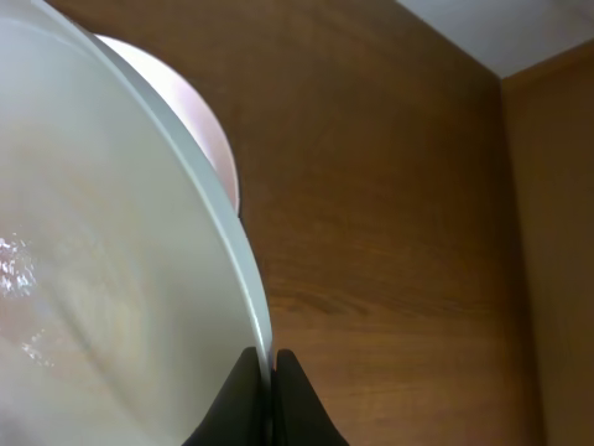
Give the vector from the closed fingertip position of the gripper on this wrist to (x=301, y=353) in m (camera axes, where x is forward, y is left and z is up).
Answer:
(0.249, -0.011, -0.077)

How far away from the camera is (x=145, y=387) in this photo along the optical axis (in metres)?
0.125

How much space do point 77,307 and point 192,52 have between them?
0.910 ft

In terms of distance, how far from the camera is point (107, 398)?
0.132m

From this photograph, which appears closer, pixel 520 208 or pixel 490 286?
pixel 490 286

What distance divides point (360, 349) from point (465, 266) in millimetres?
232

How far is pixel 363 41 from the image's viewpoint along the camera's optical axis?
50.4 centimetres

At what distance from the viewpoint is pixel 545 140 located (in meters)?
0.668

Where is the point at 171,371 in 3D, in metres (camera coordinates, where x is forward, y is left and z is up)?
(0.119, 0.038, -0.045)

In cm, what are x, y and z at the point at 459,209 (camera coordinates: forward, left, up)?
(56.7, -22.1, 1.8)

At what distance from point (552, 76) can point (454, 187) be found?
29.4 centimetres

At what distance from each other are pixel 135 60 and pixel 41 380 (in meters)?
0.203

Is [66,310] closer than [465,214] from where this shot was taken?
Yes

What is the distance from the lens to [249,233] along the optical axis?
0.336 meters

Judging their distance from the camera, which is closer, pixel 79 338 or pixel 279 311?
pixel 79 338

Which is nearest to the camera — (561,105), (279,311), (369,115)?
(279,311)

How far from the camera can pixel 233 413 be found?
63 millimetres

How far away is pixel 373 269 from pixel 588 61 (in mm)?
519

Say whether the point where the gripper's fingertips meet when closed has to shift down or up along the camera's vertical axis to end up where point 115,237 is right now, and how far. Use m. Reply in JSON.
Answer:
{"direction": "up", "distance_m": 0.031}

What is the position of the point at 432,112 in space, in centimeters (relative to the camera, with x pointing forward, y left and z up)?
(57.7, -18.9, 15.5)

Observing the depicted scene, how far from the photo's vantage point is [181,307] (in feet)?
0.360

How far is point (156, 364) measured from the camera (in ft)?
0.393

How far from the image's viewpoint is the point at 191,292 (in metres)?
0.107

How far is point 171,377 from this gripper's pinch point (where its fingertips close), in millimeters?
42

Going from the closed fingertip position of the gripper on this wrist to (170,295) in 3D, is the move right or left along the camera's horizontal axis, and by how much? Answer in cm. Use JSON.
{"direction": "left", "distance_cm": 2.8}

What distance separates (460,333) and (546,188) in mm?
307

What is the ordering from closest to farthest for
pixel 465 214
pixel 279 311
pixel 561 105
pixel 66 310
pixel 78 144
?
1. pixel 78 144
2. pixel 66 310
3. pixel 279 311
4. pixel 465 214
5. pixel 561 105
